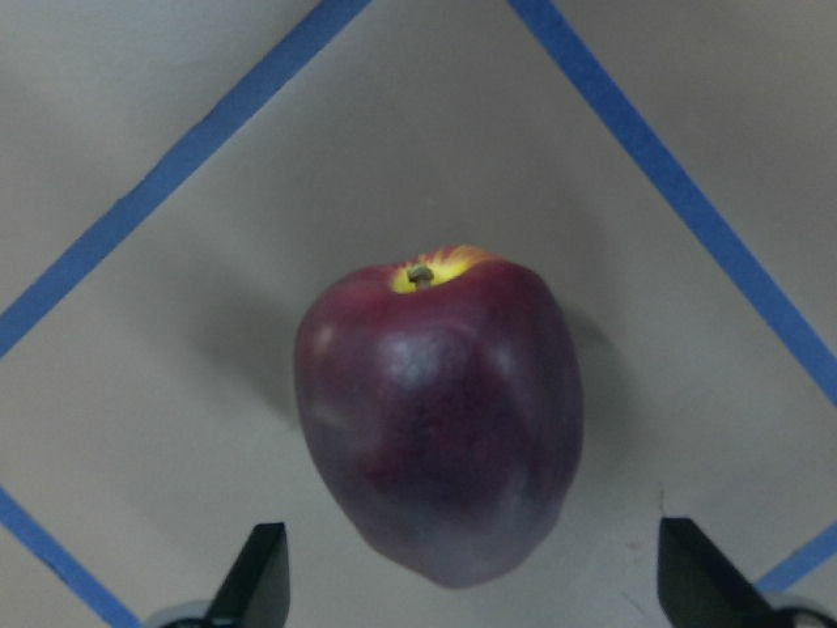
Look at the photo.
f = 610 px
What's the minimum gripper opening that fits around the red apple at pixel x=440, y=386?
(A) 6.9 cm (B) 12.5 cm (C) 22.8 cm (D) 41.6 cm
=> A
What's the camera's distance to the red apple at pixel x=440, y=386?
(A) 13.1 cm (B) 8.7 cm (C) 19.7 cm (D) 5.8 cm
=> A
